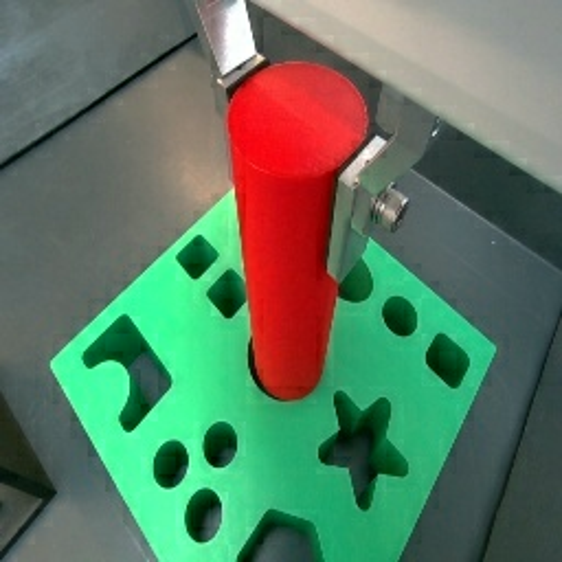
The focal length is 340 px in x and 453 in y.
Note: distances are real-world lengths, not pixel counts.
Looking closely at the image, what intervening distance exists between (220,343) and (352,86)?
0.16 meters

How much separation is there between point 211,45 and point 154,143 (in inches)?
12.54

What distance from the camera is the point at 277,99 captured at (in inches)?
4.87

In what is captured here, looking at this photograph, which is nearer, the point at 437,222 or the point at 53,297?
the point at 53,297

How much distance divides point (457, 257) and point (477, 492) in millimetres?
167

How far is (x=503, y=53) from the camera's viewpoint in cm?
6.0

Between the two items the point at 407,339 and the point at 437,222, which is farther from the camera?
the point at 437,222

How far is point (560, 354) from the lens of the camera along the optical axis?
11.16 inches

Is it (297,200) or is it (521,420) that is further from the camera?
(521,420)

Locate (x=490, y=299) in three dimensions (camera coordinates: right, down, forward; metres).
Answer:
(0.205, 0.013, 0.322)

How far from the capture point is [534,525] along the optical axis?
0.22 metres

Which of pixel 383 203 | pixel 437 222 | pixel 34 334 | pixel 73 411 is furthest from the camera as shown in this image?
pixel 437 222

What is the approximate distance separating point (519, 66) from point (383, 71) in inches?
1.06

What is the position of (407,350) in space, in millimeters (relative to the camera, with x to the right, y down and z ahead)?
(95, 37, 245)

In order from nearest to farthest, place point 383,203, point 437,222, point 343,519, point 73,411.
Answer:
point 383,203 < point 343,519 < point 73,411 < point 437,222

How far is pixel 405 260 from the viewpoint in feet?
1.12

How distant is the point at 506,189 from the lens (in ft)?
1.11

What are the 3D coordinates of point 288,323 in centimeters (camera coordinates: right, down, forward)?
(0.7, 1.5, 16.2)

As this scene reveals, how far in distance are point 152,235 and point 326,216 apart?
0.887 ft

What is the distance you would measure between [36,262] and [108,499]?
0.20 metres

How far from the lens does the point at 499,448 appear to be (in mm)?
264

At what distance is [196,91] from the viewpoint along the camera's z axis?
1.501 ft

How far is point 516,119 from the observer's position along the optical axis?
63 mm
